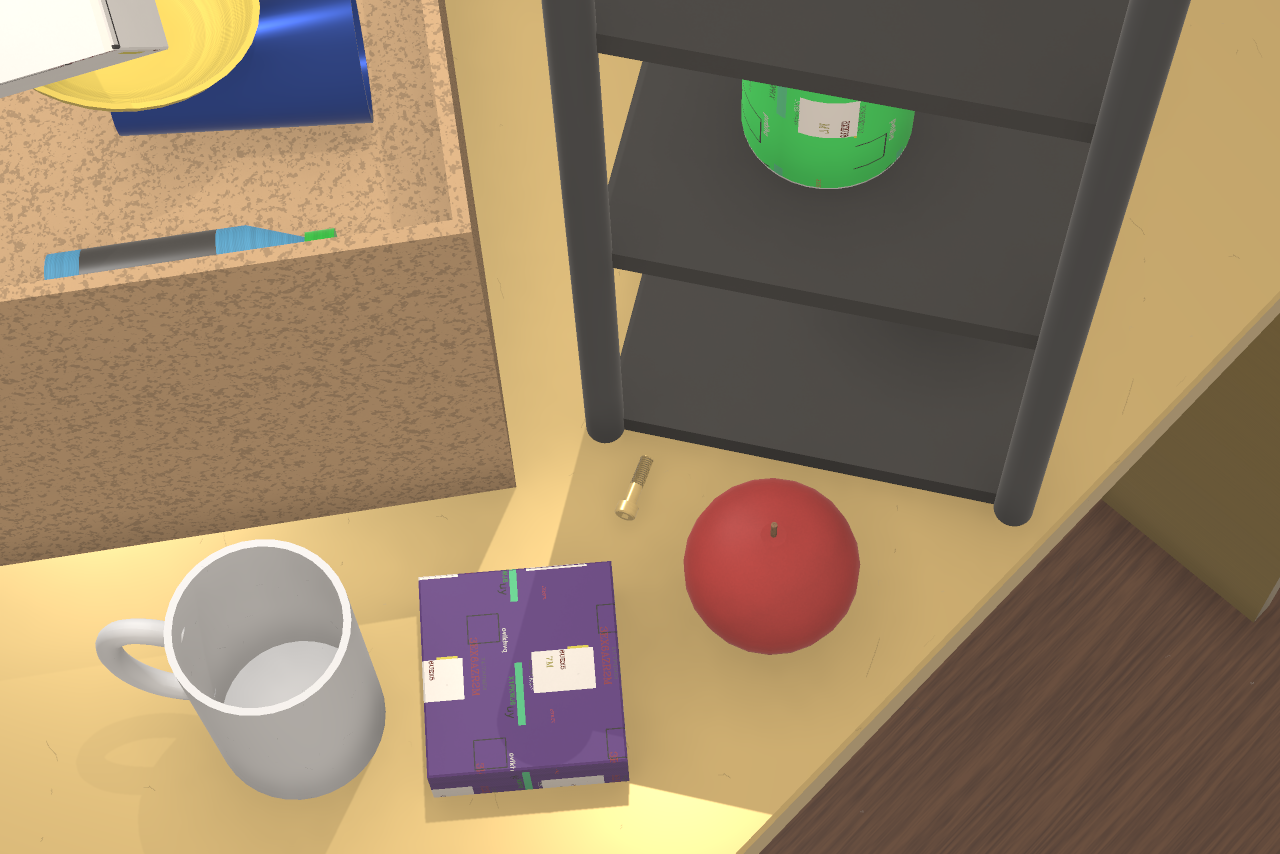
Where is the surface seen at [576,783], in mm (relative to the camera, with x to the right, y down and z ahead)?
(-26, 145, 982)

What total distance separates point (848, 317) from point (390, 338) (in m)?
0.243

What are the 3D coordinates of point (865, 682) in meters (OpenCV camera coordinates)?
(0.093, 0.106, 1.001)

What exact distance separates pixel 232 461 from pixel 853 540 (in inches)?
9.96

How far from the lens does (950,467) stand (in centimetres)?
103.0

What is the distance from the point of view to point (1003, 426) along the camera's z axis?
3.403ft

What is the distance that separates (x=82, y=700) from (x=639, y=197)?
1.044 ft

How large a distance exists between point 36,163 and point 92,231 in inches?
1.85

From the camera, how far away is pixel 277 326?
2.897 feet

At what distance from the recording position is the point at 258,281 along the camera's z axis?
0.852 m

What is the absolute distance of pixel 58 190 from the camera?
110.9 centimetres

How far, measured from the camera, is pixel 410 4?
45.20 inches

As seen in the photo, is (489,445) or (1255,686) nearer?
(489,445)

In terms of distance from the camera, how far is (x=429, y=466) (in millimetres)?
1010

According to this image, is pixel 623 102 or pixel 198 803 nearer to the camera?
pixel 198 803

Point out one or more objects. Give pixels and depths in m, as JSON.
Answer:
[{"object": "bolt", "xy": [634, 490], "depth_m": 1.033}, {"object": "mug", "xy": [264, 656], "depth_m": 1.008}]

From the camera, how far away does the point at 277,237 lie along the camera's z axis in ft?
3.454
